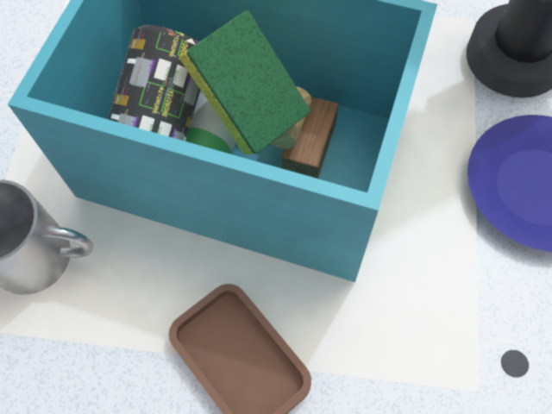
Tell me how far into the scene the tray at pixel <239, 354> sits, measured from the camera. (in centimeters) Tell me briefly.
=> Estimated at 56.5 centimeters.
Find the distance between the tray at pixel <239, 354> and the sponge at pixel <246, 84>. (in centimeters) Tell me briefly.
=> Roughly 24.5 centimeters.
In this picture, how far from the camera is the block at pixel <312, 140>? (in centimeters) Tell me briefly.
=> Roughly 61.4 centimeters.
